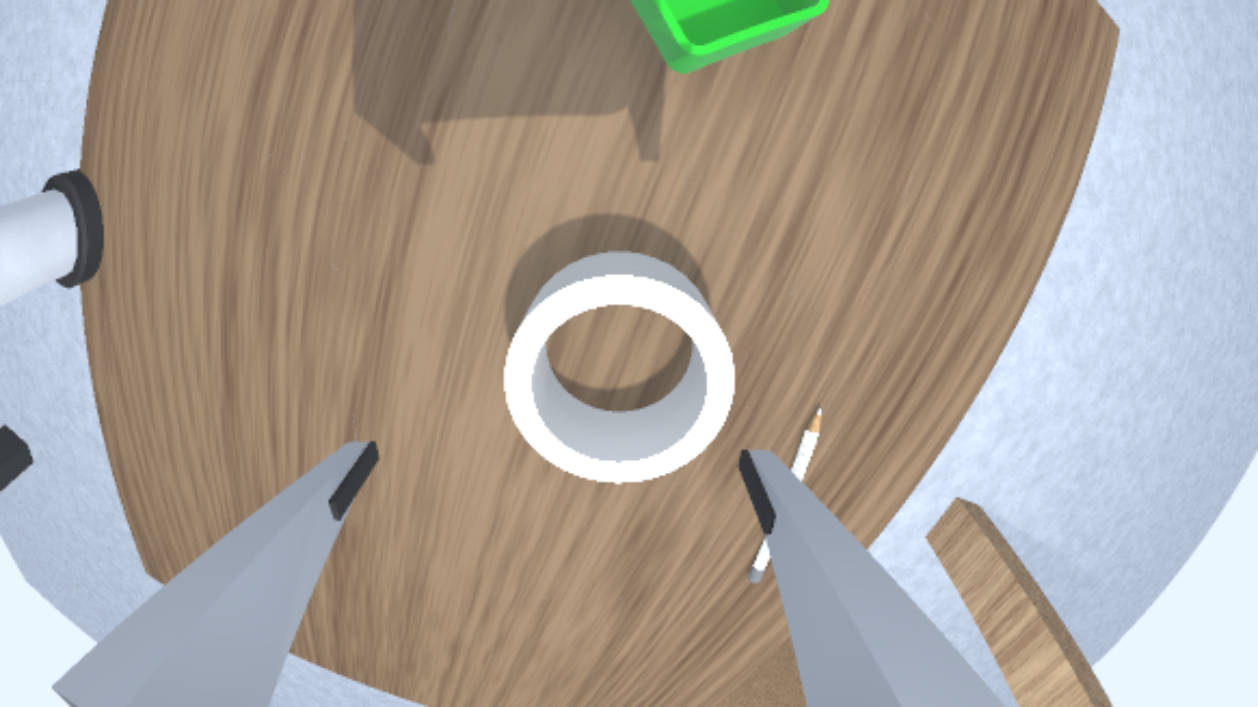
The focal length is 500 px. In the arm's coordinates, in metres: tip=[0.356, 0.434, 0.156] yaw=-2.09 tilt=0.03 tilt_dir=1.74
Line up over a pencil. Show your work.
Pencil: at (800, 470)
Where the gripper would land: (582, 311)
Gap right in the image ≈ 0.125 m
Gap up in the image ≈ -0.105 m
Image right, in the arm's axes = (cos(yaw), sin(yaw)) = (cos(-2.09), sin(-2.09)) = (-0.496, -0.868)
Image up, in the arm's axes = (-sin(yaw), cos(yaw)) = (0.868, -0.496)
Move = gap right × image right + gap up × image up = 0.125 × (-0.496, -0.868) + (-0.105) × (0.868, -0.496) = (-0.153, -0.056) m
New position = tip + move = (0.356, 0.434) + (-0.153, -0.056) = (0.203, 0.378) m
Distance to move = √((-0.153)² + (-0.056)²) = 0.163 m
Lined up before moving (within 0.02 m)? 0.163 ≥ 0.02, so no
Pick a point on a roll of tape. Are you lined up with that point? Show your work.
Roll of tape: at (619, 433)
Where the gripper would land: (582, 311)
Gap right in the image ≈ 0.017 m
Gap up in the image ≈ -0.072 m
Image right, in the arm's axes = (cos(yaw), sin(yaw)) = (cos(-2.09), sin(-2.09)) = (-0.496, -0.868)
Image up, in the arm's axes = (-sin(yaw), cos(yaw)) = (0.868, -0.496)
Move = gap right × image right + gap up × image up = 0.017 × (-0.496, -0.868) + (-0.072) × (0.868, -0.496) = (-0.071, 0.021) m
New position = tip + move = (0.356, 0.434) + (-0.071, 0.021) = (0.285, 0.455) m
Distance to move = √((-0.071)² + 0.021²) = 0.074 m
Lined up (within 0.02 m)? 0.074 ≥ 0.02, so no
